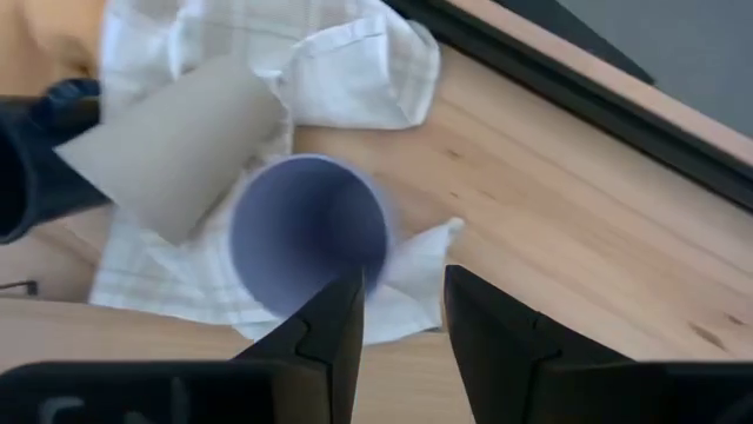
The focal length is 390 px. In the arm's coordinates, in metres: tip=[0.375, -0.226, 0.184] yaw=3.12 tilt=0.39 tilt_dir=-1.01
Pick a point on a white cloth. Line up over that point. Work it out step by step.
White cloth: at (346, 60)
Where the gripper would land: (440, 233)
Gap right in the picture ≈ -0.067 m
Gap up in the picture ≈ 0.122 m
Picture right, in the arm's axes = (cos(yaw), sin(yaw)) = (cos(3.12), sin(3.12)) = (-1.000, 0.022)
Picture up, in the arm's axes = (-sin(yaw), cos(yaw)) = (-0.022, -1.000)
Move = gap right × picture right + gap up × picture up = -0.067 × (-1.000, 0.022) + 0.122 × (-0.022, -1.000) = (0.064, -0.123) m
Goal = tip + move = (0.375, -0.226) + (0.064, -0.123) = (0.439, -0.349) m
Length of the move = √(0.064² + (-0.123)²) = 0.139 m
Lined up before moving (within 0.02 m)? 0.139 ≥ 0.02, so no
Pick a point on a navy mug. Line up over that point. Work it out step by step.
Navy mug: at (45, 192)
Where the gripper would land: (440, 233)
Gap right in the picture ≈ -0.245 m
Gap up in the picture ≈ 0.027 m
Picture right, in the arm's axes = (cos(yaw), sin(yaw)) = (cos(3.12), sin(3.12)) = (-1.000, 0.022)
Picture up, in the arm's axes = (-sin(yaw), cos(yaw)) = (-0.022, -1.000)
Move = gap right × picture right + gap up × picture up = -0.245 × (-1.000, 0.022) + 0.027 × (-0.022, -1.000) = (0.244, -0.032) m
Goal = tip + move = (0.375, -0.226) + (0.244, -0.032) = (0.619, -0.258) m
Length of the move = √(0.244² + (-0.032)²) = 0.246 m
Lined up before moving (within 0.02 m)? 0.246 ≥ 0.02, so no
